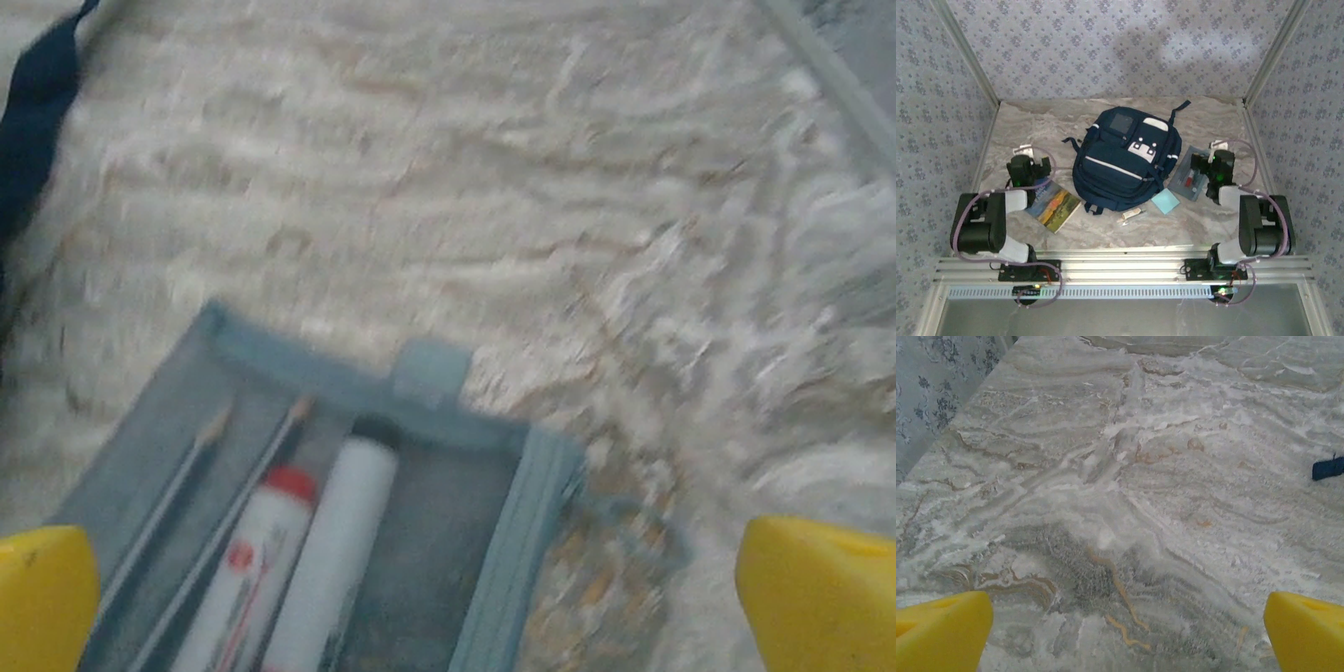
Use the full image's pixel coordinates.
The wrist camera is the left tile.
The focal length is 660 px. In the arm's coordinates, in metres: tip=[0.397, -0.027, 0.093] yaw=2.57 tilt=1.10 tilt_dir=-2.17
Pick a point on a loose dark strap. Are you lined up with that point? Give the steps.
Loose dark strap: pixel (37, 91)
Where the gripper would land, going straight down: (407, 648)
Error right in the picture ≈ -0.148 m
Error up in the picture ≈ 0.196 m
Picture right, in the arm's axes = (cos(yaw), sin(yaw)) = (cos(2.57), sin(2.57)) = (-0.841, 0.541)
Picture up, in the arm's axes = (-sin(yaw), cos(yaw)) = (-0.541, -0.841)
Move = error right · picture right + error up · picture up = -0.148 · (-0.841, 0.541) + 0.196 · (-0.541, -0.841) = (0.018, -0.245) m
New position = tip + move = (0.397, -0.027) + (0.018, -0.245) = (0.415, -0.272) m
Length of the move = √(0.018² + (-0.245)²) = 0.246 m
Lined up (within 0.02 m)? 0.246 ≥ 0.02, so no
